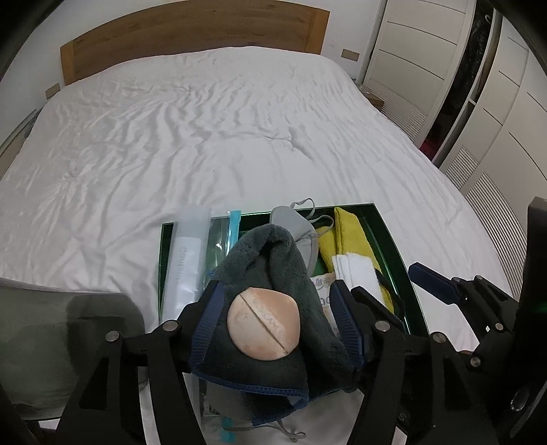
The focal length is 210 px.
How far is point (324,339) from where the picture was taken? approximately 13.1 centimetres
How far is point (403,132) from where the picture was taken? approximately 54.1 centimetres
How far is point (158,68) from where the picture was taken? approximately 60.7 centimetres
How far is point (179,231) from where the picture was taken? approximately 21.6 centimetres
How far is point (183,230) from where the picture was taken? approximately 21.7 centimetres
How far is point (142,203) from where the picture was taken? approximately 26.6 centimetres
